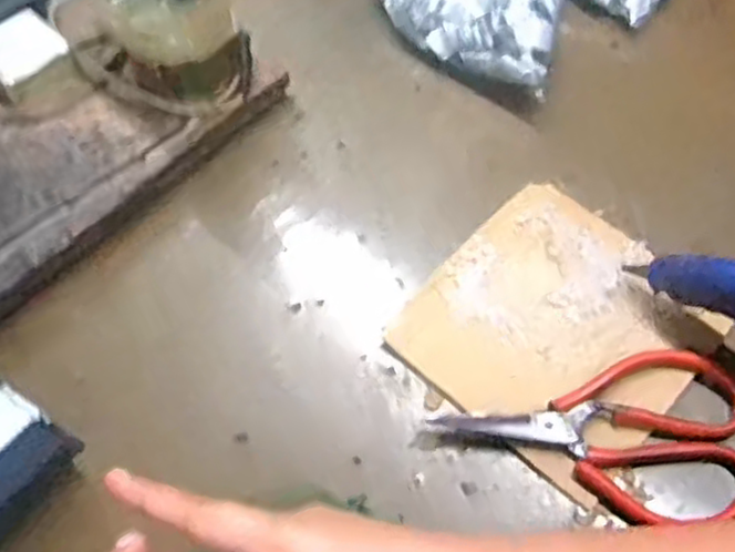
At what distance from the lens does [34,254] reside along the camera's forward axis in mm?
494

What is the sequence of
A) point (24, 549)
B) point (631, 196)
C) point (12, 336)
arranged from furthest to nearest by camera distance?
point (631, 196) → point (12, 336) → point (24, 549)

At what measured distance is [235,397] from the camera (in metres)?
0.48

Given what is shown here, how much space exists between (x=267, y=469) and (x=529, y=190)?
241 mm

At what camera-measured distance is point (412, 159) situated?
1.802 ft

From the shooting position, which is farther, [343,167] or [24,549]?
[343,167]

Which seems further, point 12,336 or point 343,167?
point 343,167

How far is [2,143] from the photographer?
53.6 centimetres

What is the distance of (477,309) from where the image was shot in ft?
1.57

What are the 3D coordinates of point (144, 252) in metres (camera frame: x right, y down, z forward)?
(-0.136, -0.014, 0.515)

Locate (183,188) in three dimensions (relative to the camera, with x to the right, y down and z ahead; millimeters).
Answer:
(-117, -56, 537)

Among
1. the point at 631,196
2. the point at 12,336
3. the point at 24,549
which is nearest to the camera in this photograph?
the point at 24,549

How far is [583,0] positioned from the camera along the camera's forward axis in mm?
601

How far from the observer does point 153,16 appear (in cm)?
49.1

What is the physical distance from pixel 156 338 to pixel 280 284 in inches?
3.12

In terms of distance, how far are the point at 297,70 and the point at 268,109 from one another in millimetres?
54

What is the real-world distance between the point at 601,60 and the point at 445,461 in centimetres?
32.8

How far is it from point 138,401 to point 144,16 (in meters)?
0.22

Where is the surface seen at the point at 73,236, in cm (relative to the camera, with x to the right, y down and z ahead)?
(-17.3, -2.3, 50.2)

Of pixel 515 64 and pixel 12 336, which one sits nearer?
pixel 12 336

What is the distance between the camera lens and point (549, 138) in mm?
558

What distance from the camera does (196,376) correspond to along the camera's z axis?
485 mm

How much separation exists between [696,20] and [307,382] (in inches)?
15.98
